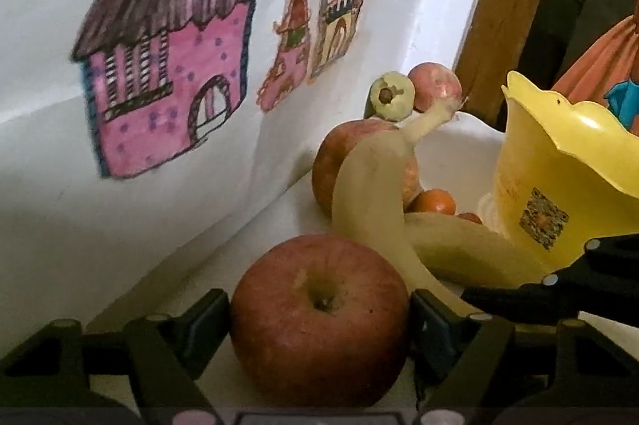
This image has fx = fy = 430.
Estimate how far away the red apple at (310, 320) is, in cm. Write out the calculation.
Physical size ≈ 5.8 cm
Edges: (231, 320), (407, 320)
Size in the image = 407 - 231 = 176 px
Depth = focal length · physical size / size in the image = 430 · 5.8 / 176 = 14.2 cm
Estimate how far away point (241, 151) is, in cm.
18.1
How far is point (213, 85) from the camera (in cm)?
14.9
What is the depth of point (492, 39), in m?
0.484
